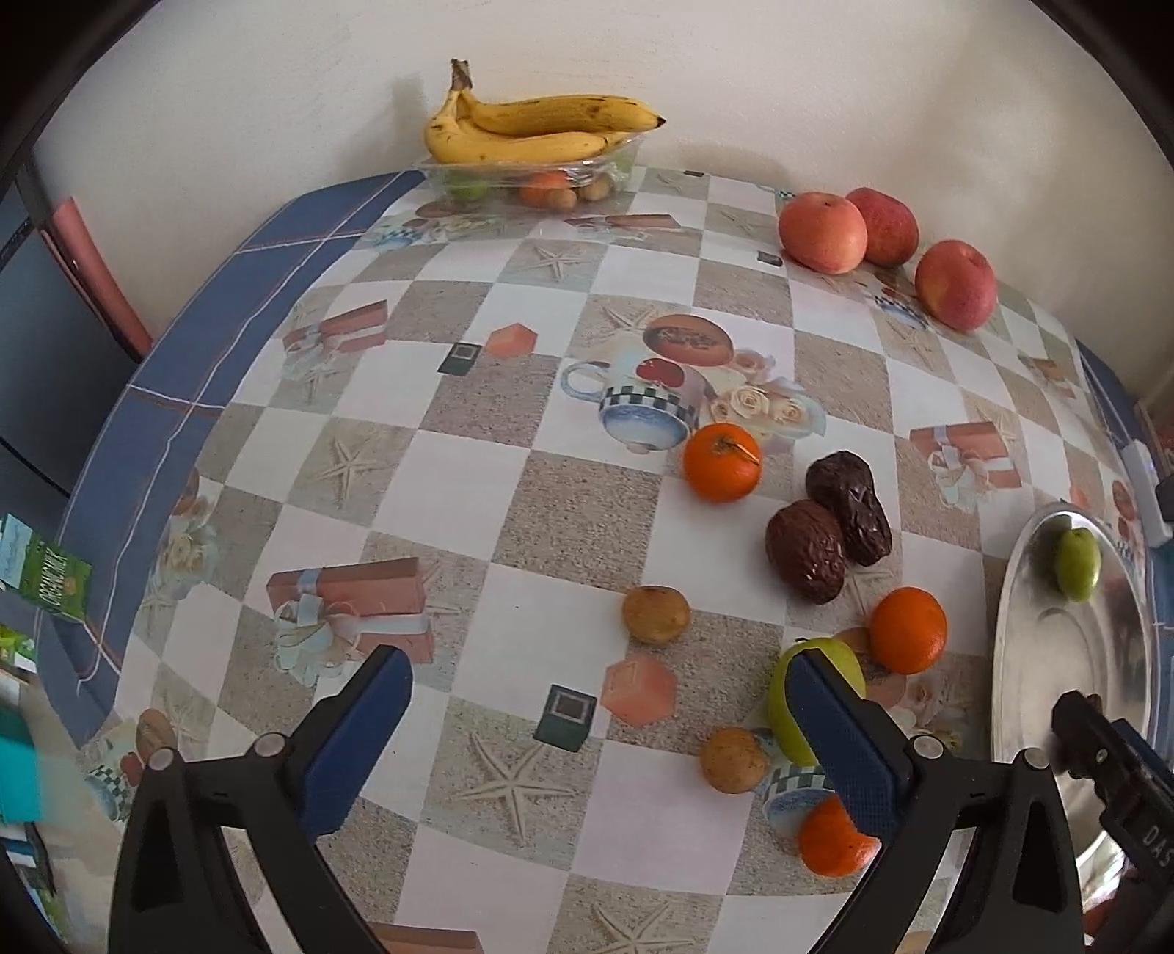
Input: If the camera photo were rotated 180 degrees, which side of the brown fruit seen at <658, 614> would the orange seen at <907, 627> appear on: left or right?
Output: left
Input: If the picture were rotated 90 degrees clockwise, would the orange seen at <907, 627> appear above or below the brown fruit seen at <658, 614>?
Output: below
